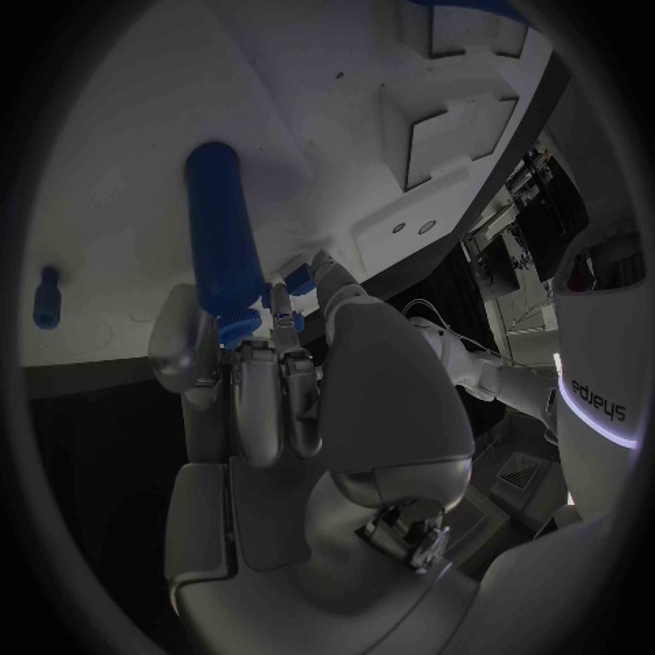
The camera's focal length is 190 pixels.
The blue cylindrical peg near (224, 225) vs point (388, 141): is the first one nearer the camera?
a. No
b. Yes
b. Yes
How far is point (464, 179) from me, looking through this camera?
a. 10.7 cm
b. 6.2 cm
a. 10.7 cm
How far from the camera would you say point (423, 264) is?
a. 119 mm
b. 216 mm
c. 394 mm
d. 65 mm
c. 394 mm
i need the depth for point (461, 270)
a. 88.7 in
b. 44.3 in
b. 44.3 in
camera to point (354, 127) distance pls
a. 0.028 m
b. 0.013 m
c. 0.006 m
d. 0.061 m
d. 0.061 m
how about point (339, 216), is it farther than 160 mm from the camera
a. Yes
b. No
b. No
